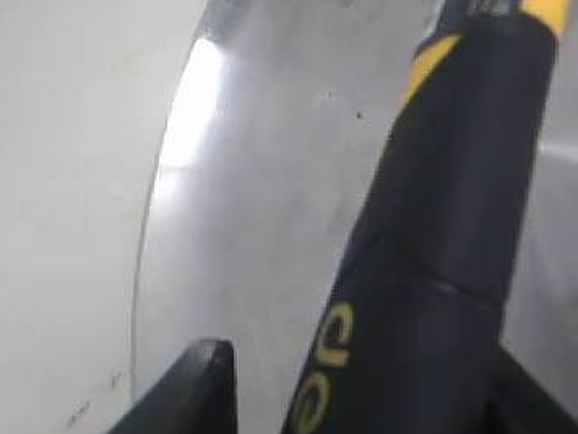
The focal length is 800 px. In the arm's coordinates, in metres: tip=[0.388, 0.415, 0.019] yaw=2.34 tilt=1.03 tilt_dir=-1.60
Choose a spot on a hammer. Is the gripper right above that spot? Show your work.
Hammer: at (434, 273)
Going straight down, the gripper lands at: (532, 408)
Error right in the picture ≈ 0.030 m, ignoring height (the point only appears left of the landing spot because of the viewpoint)
Error up in the picture ≈ 0.013 m
Picture right, in the arm's axes = (cos(yaw), sin(yaw)) = (cos(2.34), sin(2.34)) = (-0.696, 0.718)
Picture up, in the arm's axes = (-sin(yaw), cos(yaw)) = (-0.718, -0.696)
Move = error right × picture right + error up × picture up = 0.030 × (-0.696, 0.718) + 0.013 × (-0.718, -0.696) = (-0.030, 0.012) m
Target = tip + move = (0.388, 0.415) + (-0.030, 0.012) = (0.358, 0.427) m
Length of the move = √((-0.030)² + 0.012²) = 0.032 m
Lined up (within 0.02 m)? 0.032 ≥ 0.02, so no
